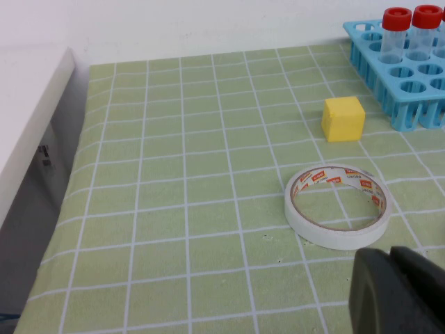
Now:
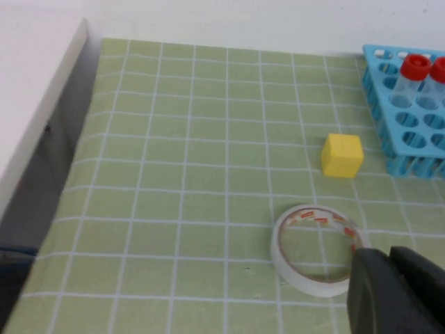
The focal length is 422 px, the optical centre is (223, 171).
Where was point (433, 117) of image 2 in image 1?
[428, 66]
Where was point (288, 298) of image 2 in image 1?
[314, 256]
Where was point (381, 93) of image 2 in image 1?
[369, 56]
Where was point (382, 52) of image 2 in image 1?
[363, 26]
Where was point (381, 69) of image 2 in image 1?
[365, 38]
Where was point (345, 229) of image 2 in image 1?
[361, 181]
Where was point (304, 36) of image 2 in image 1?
[284, 29]
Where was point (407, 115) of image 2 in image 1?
[400, 69]
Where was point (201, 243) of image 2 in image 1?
[212, 220]
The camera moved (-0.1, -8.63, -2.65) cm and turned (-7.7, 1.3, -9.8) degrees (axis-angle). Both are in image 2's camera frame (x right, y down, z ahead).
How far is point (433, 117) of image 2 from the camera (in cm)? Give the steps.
Match in image 1: (428, 66)
Lens distortion: small
Without the rotation = (428, 66) rotated by (7.7, -1.3, 9.8) degrees = (444, 43)
Shift in y = 43 - 117 = -74 px
Pixels from centre = 43 - 171 = -128 px
Depth = (focal length * move down - pixels from centre * move ahead) / shift = (422 * (-8.63) - (-128) * (-2.65)) / (-74) = (-3641.86 - 339.2) / (-74) = -3981.06 / (-74) = 53.8 cm
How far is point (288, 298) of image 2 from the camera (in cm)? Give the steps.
Match in image 1: (314, 256)
Lens distortion: small
Without the rotation = (314, 256) rotated by (7.7, -1.3, 9.8) degrees = (292, 211)
Shift in y = 211 - 298 = -87 px
Pixels from centre = 211 - 171 = 40 px
Depth = (focal length * move down - pixels from centre * move ahead) / shift = (422 * (-8.63) - 40 * (-2.65)) / (-87) = (-3641.86 - (-106)) / (-87) = -3535.86 / (-87) = 40.6 cm
